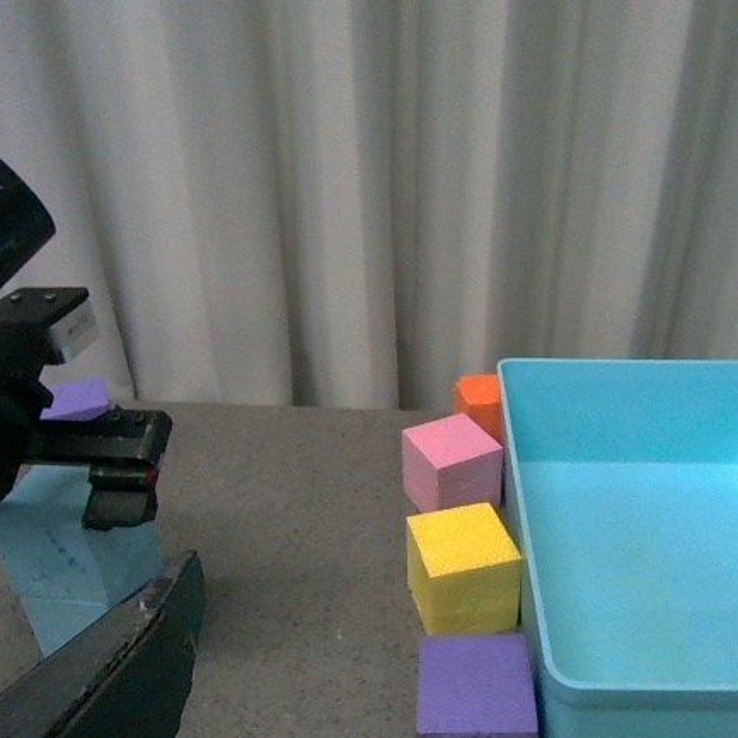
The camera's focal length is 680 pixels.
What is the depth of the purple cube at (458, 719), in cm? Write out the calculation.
Real span ≈ 5.6 cm
Endpoints: (416, 721), (535, 717)
Apparent span = √((535 - 416)² + (721 - 717)²) = 119 px
Distance = focal length × real span / apparent span = 680 × 5.6 / 119 = 32.0 cm
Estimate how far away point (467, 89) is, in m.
0.569
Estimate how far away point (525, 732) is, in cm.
31.3
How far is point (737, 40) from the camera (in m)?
0.560
